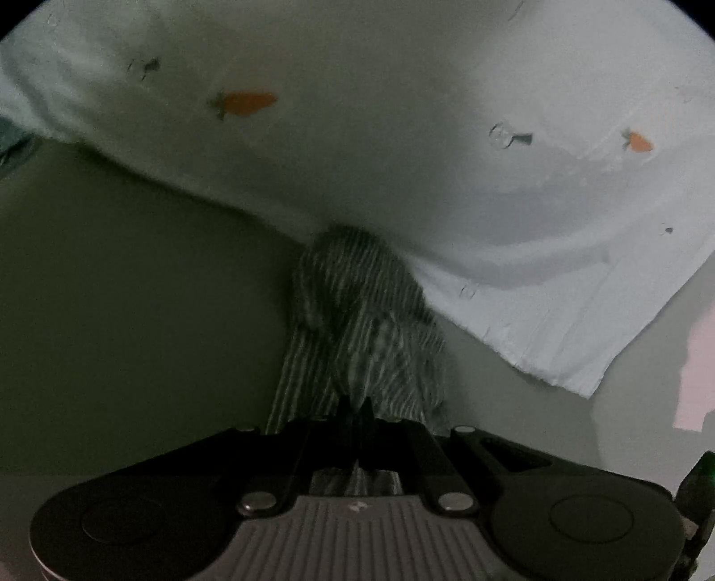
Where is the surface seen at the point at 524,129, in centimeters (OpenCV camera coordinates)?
(18.4, -20.7, 28.8)

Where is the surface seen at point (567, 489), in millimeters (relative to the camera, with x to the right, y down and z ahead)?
(47, 38, 56)

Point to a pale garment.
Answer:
[402, 156]

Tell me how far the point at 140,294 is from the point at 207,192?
0.584 ft

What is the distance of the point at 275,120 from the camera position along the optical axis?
0.301m

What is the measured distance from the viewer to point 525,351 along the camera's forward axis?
1.926 feet

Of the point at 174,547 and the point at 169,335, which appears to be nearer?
the point at 174,547

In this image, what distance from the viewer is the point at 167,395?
24.3cm

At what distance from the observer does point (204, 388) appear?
10.56 inches

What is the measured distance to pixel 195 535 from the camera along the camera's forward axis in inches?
1.83

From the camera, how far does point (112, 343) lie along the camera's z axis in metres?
0.237

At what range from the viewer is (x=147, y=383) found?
9.37 inches

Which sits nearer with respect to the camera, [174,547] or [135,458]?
[174,547]

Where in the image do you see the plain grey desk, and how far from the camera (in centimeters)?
(111, 291), 26.4 centimeters

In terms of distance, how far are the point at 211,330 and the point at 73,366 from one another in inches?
5.68

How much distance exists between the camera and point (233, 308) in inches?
13.59

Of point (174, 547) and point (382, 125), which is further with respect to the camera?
point (382, 125)

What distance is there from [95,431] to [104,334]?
9.2 centimetres

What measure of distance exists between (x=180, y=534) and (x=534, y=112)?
0.407 metres
